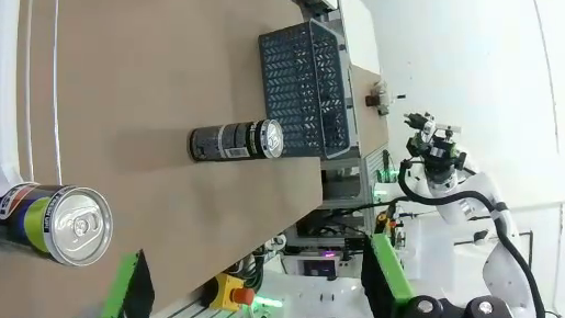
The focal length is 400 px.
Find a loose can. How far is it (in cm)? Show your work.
Location: (237, 140)
Edge pixels: (234, 123), (236, 160)
Span in pixels = √((236 − 234)² + (160 − 123)²) = 37 px
True span ≈ 5.3 cm
Depth = focal length × true span / span in pixels = 400 × 5.3 / 37 = 57.3 cm
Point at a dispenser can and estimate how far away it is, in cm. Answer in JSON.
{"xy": [47, 223], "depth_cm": 23.2}
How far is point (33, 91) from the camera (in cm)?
37.5
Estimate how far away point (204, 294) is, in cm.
83.4
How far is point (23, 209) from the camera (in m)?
0.248
